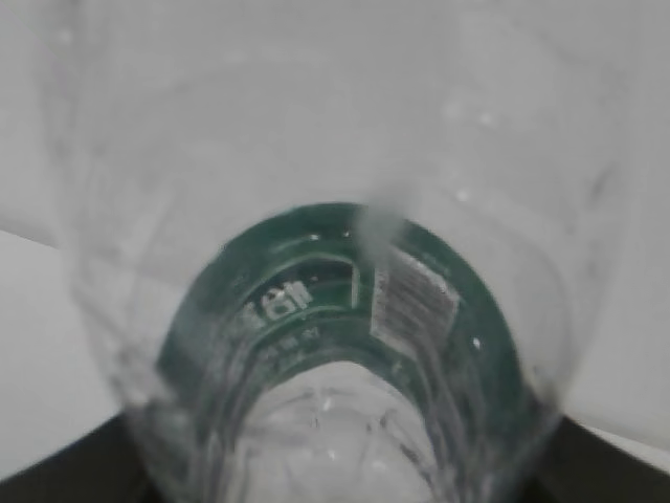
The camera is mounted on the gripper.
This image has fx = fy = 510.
By my estimate, the surface at (x=40, y=357) is thirty-three centimetres from the camera.
A string stretched from the surface at (x=73, y=399) to the surface at (x=4, y=455) would measure five centimetres.
distance from the surface at (x=599, y=359) to the surface at (x=28, y=332) is roughly forty-two centimetres
Taking depth into account, the surface at (x=40, y=357) and the surface at (x=18, y=174) are twenty centimetres apart.
The z-distance from the camera to the surface at (x=18, y=174) is forty-five centimetres.
In the depth comparison of the surface at (x=4, y=455) and the surface at (x=73, y=399), the closer one is the surface at (x=4, y=455).
In this image, the depth of the surface at (x=28, y=332) is roughly thirty-five centimetres.
